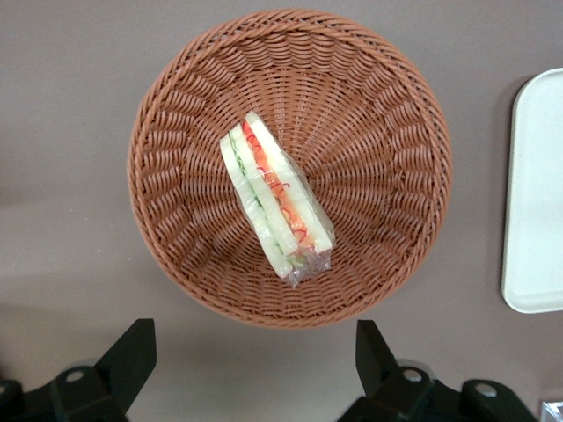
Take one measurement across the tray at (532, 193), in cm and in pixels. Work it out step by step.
Actual size ≈ 26.1 cm
Opposite edges: (531, 78), (531, 313)
Size in pixels = 313 − 78 = 235 px
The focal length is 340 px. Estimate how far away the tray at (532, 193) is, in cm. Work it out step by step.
Distance from the camera = focal length × actual size ÷ size in pixels = 340 × 26.1 ÷ 235 = 37.8 cm
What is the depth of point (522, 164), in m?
0.354
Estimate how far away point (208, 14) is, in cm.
31.7
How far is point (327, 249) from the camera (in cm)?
25.0
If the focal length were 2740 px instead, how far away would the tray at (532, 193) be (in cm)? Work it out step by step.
Distance from the camera = focal length × actual size ÷ size in pixels = 2740 × 26.1 ÷ 235 = 304.3 cm
